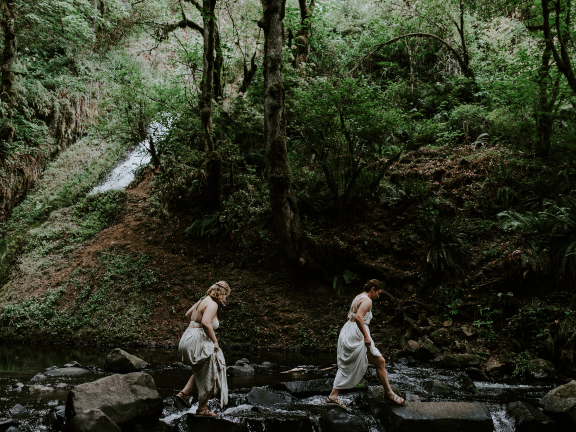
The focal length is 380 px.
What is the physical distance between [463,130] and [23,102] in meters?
19.6

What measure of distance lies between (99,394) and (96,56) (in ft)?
75.8

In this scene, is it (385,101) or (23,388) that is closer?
(23,388)

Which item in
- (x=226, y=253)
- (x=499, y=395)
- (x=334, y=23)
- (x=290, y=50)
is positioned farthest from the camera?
(x=334, y=23)

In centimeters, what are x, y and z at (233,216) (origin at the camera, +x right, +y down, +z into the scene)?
(-190, 3, 1322)

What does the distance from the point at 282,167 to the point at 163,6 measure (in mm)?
14564

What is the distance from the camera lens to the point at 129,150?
2226 centimetres

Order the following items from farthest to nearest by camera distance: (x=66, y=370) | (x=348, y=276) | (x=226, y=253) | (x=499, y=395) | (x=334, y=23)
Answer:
(x=334, y=23) → (x=226, y=253) → (x=348, y=276) → (x=66, y=370) → (x=499, y=395)

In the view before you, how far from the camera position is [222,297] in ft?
16.7

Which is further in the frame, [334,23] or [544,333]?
[334,23]

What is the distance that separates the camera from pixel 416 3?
63.7 ft

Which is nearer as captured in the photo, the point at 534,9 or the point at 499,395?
the point at 499,395

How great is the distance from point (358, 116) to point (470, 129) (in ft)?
24.7

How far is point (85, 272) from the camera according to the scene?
1283 centimetres

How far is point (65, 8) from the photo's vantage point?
1758 cm

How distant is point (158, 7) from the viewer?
1966 centimetres

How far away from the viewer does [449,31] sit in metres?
19.2

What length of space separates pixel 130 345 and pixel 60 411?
5.82m

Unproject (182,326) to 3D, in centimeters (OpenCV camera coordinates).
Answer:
(-300, 313, 1072)

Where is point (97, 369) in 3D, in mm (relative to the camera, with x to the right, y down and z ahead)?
(-3831, 3083, 7628)

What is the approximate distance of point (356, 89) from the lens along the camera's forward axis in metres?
10.9

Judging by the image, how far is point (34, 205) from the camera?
57.1 feet

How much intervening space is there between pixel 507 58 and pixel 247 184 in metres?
11.6
